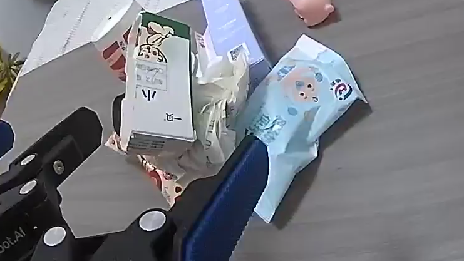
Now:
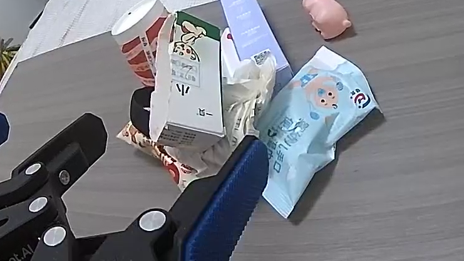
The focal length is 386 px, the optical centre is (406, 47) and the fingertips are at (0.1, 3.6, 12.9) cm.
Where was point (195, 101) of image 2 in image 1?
[162, 105]
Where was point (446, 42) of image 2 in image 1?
[436, 20]
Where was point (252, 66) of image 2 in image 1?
[224, 62]
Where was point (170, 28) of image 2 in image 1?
[136, 31]
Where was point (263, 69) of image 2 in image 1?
[237, 65]
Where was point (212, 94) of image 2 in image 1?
[181, 97]
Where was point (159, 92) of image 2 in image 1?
[127, 99]
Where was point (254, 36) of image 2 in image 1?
[230, 30]
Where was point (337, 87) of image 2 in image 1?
[317, 79]
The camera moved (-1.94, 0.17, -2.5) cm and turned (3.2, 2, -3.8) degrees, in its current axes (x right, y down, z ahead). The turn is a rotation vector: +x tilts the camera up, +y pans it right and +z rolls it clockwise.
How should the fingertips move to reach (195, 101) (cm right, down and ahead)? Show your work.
In image 1: (162, 105)
Lens distortion: too large to triangulate
Estimated depth ≈ 19.1 cm
Right of the camera ≈ -11.7 cm
Down from the camera ≈ 3.0 cm
Offset = (right, down, depth) - fingertips = (-11.7, 3.0, 19.1) - (0.1, 3.6, 12.9) = (-11.8, -0.6, 6.2) cm
Between the fingers? no
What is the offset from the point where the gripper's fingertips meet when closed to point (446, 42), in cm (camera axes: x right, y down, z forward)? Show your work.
In image 1: (436, 20)
Lens distortion: small
Corrected for the turn = (436, 20) rotated by (-3.2, -2, 3.8) degrees = (423, 43)
Disparity in x = 423 - 446 = -23 px
Pixels from centre = 423 - 406 = 17 px
Depth = (focal length * move right - pixels from centre * move ahead) / disparity = (386 * (-1.94) - 17 * (-2.5)) / (-23) = (-748.84 - (-42.5)) / (-23) = -706.34 / (-23) = 30.7 cm
Right of the camera = (x - centre x) * depth / focal length = (446 - 406) * 30.7 / 386 = 3.2 cm
Down from the camera = (y - centre y) * depth / focal length = (42 - 47) * 30.7 / 386 = -0.4 cm
Offset = (right, down, depth) - fingertips = (3.2, -0.4, 30.7) - (0.1, 3.6, 12.9) = (3.1, -4.0, 17.8) cm
Between the fingers? no
